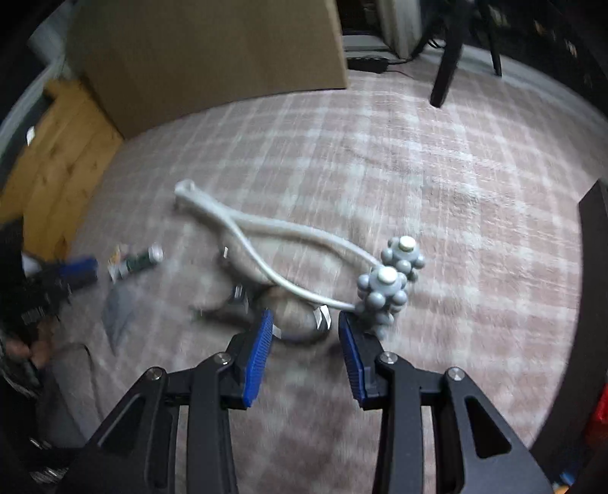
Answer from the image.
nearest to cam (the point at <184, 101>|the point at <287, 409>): point at <287, 409>
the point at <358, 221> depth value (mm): 178
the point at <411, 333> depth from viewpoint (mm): 138
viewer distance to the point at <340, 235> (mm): 178
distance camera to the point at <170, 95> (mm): 328
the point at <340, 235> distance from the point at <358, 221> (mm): 18
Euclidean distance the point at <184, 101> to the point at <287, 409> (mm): 502
